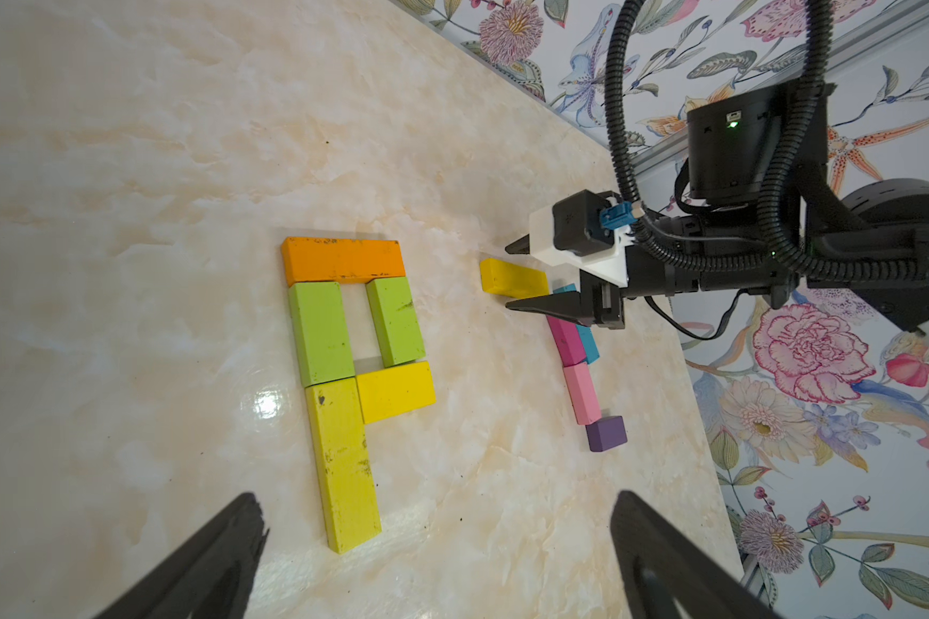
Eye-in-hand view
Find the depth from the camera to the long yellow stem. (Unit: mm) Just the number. 211
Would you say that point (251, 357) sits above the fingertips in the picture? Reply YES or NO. YES
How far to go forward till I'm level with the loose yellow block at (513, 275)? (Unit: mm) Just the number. 276
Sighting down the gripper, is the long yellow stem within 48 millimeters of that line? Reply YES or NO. NO
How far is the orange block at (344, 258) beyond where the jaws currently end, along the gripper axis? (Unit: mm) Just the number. 172
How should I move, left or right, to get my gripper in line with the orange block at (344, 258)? left
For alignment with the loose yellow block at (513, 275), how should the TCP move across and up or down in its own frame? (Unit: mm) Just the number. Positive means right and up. 75, -45
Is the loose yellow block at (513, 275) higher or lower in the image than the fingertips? higher
